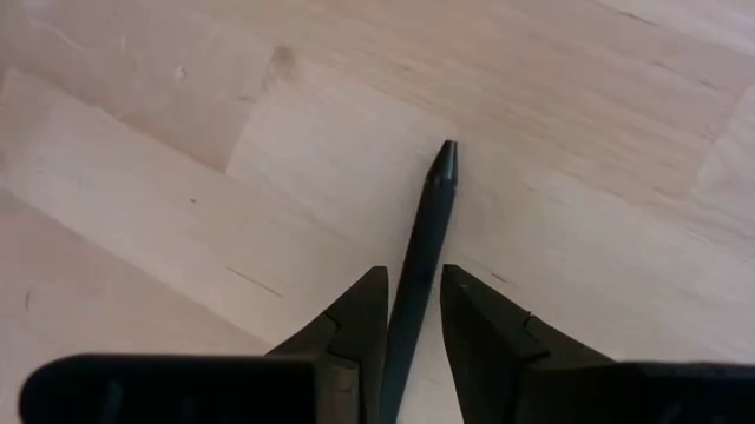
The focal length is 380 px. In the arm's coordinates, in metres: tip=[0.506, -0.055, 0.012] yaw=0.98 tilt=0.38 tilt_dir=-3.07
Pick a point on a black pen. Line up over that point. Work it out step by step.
Black pen: at (431, 212)
Where the gripper would land: (421, 275)
Error right in the picture ≈ 0.002 m
Error up in the picture ≈ 0.020 m
Picture right, in the arm's axes = (cos(yaw), sin(yaw)) = (cos(0.98), sin(0.98)) = (0.557, 0.830)
Picture up, in the arm's axes = (-sin(yaw), cos(yaw)) = (-0.830, 0.557)
Move = error right × picture right + error up × picture up = 0.002 × (0.557, 0.830) + 0.020 × (-0.830, 0.557) = (-0.015, 0.013) m
New position = tip + move = (0.506, -0.055) + (-0.015, 0.013) = (0.491, -0.042) m
Length of the move = √((-0.015)² + 0.013²) = 0.01985 m
Lined up to begin with (within 0.02 m)? 0.01985 < 0.02, so yes
